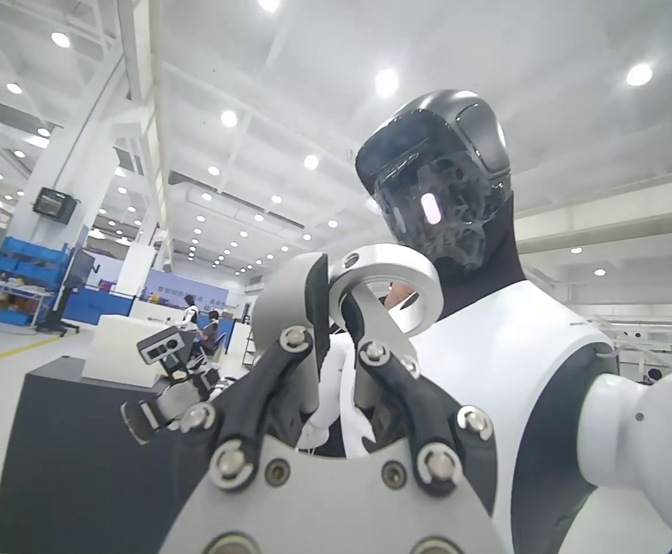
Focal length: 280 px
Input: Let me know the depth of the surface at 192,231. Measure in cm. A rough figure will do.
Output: 737 cm
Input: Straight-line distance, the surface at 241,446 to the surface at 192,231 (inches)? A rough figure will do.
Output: 329 in
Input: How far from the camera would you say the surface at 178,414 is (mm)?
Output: 409 mm
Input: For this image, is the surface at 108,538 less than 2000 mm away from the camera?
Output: yes
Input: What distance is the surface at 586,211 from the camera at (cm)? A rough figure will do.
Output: 513 cm
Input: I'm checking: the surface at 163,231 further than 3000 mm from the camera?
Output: yes
